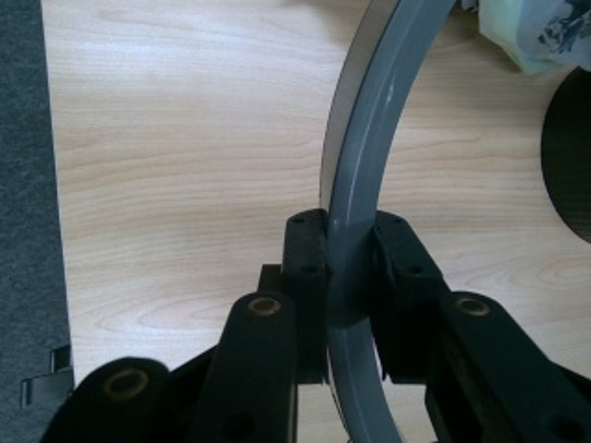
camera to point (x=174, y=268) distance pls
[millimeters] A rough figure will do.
306 millimeters.

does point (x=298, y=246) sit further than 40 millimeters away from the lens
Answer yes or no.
Yes.

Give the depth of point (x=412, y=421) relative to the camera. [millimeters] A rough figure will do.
350 millimeters.

